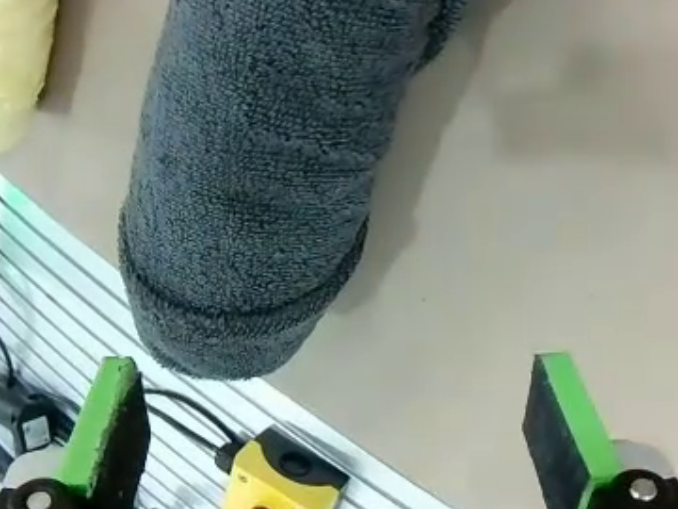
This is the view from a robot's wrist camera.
Prompt: Does point column 486, row 266 sit beyond the 500 mm mark from the camera?
A. Yes B. No
Response: B

Prompt: Range to point column 422, row 168?
A. 426 mm B. 235 mm C. 130 mm
Response: B

Prompt: Can you tell how far point column 663, row 32 is from the camera?
A. 182 mm B. 103 mm C. 320 mm
Response: A

